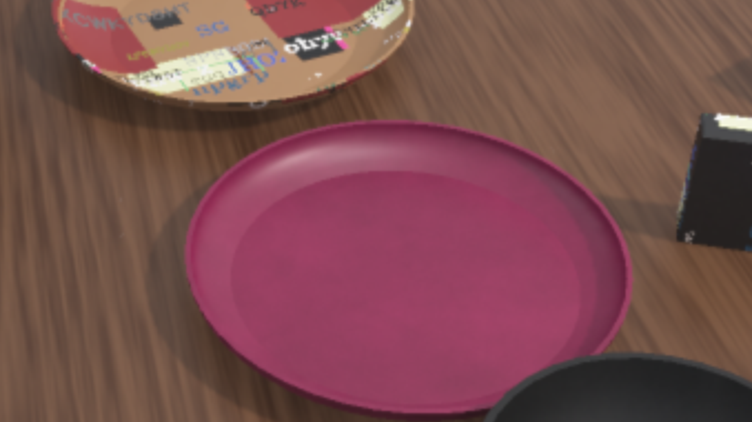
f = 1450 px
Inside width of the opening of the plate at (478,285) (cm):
18 centimeters
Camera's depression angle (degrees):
39 degrees
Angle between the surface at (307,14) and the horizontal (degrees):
0 degrees
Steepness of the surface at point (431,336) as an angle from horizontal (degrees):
0 degrees
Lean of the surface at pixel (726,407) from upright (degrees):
24 degrees
